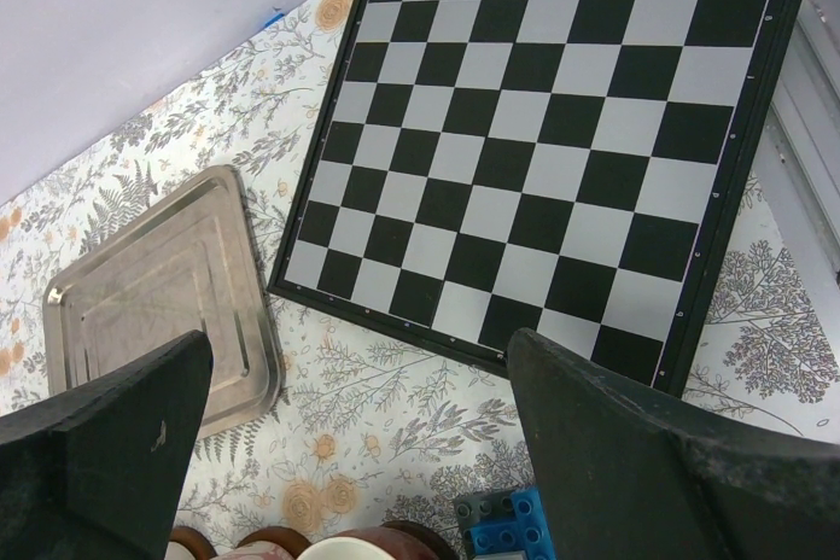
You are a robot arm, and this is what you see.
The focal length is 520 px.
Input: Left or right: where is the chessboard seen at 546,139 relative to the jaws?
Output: right
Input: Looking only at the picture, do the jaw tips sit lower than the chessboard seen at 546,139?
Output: yes
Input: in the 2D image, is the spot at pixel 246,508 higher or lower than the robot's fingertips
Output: lower
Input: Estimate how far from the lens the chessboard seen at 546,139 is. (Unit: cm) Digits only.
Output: 35.1
